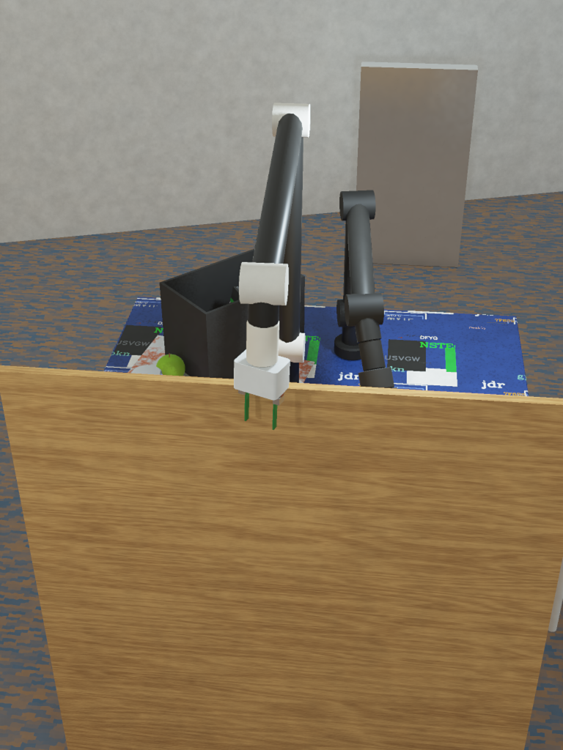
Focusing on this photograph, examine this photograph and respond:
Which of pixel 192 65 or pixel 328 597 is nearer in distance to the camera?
pixel 328 597

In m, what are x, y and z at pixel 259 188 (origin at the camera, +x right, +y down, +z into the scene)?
(-0.110, -0.948, 5.244)

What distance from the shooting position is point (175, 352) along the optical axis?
8.563 ft

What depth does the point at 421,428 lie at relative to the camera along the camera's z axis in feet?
6.159

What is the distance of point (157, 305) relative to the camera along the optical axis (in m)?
2.891

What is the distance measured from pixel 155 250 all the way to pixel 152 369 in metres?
2.715

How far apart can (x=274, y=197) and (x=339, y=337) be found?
0.832 m

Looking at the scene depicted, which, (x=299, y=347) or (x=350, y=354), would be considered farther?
(x=350, y=354)

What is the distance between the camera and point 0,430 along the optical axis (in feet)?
12.557

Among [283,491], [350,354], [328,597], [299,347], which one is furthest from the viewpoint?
[350,354]

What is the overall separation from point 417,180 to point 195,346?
2.439 meters

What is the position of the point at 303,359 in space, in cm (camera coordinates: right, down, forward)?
(5.0, -3.7, 240.9)

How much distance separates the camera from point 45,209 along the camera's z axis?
16.650ft

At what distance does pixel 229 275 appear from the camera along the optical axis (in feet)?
8.769

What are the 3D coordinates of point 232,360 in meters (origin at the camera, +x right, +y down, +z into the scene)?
(-0.120, -0.035, 2.539)

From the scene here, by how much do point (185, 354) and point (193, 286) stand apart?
180 millimetres

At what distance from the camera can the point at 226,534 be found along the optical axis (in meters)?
2.075

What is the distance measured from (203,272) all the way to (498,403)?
102.3 cm

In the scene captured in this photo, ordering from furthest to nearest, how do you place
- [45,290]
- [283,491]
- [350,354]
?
[45,290] → [350,354] → [283,491]

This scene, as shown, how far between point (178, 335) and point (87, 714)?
0.935m

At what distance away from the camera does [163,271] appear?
4.864 metres

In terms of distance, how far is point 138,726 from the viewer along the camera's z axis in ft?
8.038

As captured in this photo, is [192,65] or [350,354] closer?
[350,354]
